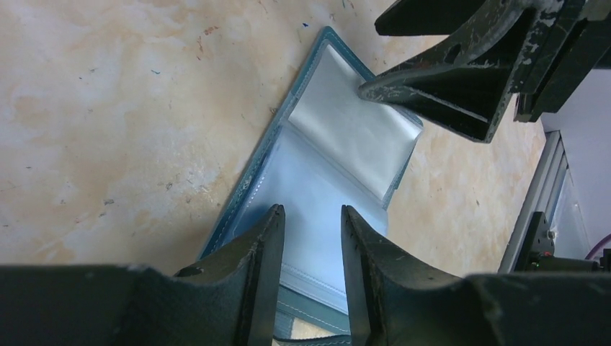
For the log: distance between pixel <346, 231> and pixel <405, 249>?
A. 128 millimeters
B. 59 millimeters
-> A. 128 millimeters
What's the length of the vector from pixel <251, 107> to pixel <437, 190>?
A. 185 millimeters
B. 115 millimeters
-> A. 185 millimeters
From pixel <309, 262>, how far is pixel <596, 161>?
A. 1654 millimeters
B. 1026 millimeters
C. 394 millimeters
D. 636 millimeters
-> D. 636 millimeters
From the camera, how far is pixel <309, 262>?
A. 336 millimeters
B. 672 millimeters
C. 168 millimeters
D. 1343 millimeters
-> C. 168 millimeters
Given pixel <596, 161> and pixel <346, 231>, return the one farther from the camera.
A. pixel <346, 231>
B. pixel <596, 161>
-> B. pixel <596, 161>
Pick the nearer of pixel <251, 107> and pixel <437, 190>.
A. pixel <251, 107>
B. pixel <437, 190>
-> A. pixel <251, 107>
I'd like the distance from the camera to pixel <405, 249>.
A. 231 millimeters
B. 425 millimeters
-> A. 231 millimeters
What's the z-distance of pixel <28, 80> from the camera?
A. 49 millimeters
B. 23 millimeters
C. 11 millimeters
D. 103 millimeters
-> D. 103 millimeters
